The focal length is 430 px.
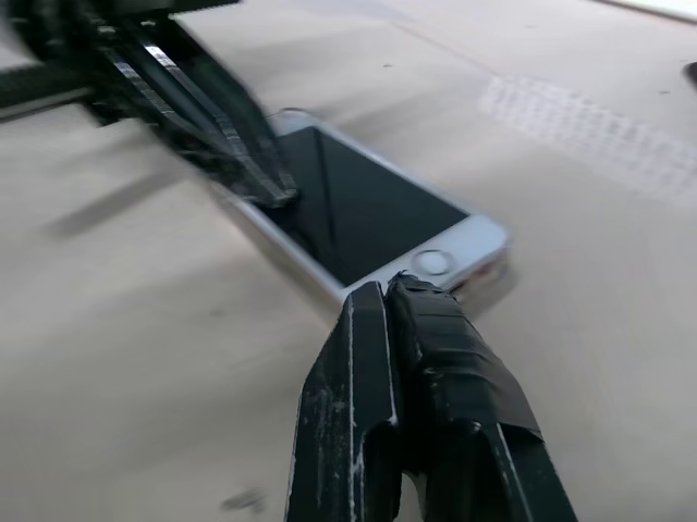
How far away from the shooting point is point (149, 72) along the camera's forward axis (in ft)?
0.402

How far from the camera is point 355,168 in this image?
0.149 meters

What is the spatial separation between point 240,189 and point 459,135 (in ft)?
0.359

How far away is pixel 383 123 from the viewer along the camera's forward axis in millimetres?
200

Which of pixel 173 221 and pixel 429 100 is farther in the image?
pixel 429 100

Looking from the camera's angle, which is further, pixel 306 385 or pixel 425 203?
pixel 425 203

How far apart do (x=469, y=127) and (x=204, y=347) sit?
0.499 ft

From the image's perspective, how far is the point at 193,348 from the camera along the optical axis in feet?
0.376

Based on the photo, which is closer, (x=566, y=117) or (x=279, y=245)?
(x=279, y=245)

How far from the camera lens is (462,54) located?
0.262 meters

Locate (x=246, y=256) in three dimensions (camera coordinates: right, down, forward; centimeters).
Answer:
(-3.0, -0.1, 13.5)

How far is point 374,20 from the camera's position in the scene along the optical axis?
0.300m

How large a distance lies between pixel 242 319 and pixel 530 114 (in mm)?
167

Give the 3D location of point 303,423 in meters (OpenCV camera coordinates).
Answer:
(-0.006, 0.023, 0.061)

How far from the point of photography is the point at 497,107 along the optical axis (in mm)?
210

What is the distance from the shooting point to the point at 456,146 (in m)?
0.187

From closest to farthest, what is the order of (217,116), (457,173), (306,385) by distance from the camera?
(306,385) < (217,116) < (457,173)

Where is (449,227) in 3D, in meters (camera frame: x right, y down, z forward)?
(0.032, -0.010, 0.129)

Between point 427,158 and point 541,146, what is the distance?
0.169 feet

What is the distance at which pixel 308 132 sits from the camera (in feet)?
0.549

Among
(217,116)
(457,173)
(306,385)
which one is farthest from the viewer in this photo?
(457,173)

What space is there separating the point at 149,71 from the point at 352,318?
9.9 cm
